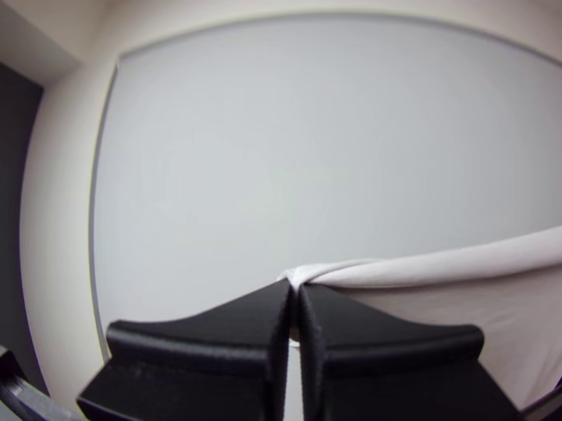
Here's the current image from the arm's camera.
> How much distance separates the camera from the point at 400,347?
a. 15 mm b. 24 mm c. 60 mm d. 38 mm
d. 38 mm
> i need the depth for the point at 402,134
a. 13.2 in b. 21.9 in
b. 21.9 in
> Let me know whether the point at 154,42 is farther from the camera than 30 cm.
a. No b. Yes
b. Yes
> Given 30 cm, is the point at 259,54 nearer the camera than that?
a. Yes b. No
b. No
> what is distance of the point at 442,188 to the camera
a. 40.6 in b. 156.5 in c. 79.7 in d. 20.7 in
d. 20.7 in
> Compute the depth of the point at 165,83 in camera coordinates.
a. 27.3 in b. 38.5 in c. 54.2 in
a. 27.3 in
